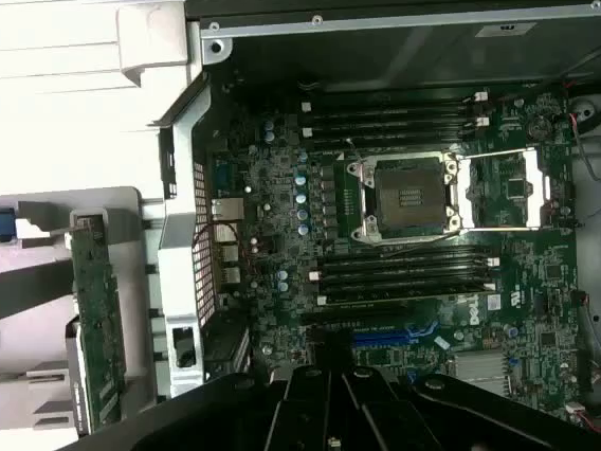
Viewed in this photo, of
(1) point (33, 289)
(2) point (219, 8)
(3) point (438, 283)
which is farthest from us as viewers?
(3) point (438, 283)

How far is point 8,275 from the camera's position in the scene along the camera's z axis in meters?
0.283

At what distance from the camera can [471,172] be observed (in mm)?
338

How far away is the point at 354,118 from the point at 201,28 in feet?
0.565

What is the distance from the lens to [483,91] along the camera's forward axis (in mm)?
337

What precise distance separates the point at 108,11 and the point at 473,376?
1.456ft

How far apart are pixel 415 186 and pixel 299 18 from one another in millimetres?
189

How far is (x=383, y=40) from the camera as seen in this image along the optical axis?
244 mm

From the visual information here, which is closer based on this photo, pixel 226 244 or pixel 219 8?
pixel 219 8

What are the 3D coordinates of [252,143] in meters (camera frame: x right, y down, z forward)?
(-0.040, -0.068, 0.346)

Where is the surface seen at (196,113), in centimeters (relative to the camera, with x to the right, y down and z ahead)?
(-5.4, -5.8, 21.4)

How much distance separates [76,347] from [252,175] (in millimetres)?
181

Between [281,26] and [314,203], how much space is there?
0.168 metres

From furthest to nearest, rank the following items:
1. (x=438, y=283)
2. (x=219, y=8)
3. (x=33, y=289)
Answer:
(x=438, y=283)
(x=33, y=289)
(x=219, y=8)

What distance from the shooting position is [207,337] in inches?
10.82

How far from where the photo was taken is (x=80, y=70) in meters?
0.361

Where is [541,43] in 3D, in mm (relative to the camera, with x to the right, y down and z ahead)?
(155, -117, 261)

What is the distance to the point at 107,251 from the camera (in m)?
0.334

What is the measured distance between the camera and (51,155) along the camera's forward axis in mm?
364

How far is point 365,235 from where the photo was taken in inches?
13.66

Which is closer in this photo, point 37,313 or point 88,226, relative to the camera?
point 88,226

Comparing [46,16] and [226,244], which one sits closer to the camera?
[226,244]

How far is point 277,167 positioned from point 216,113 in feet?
0.307
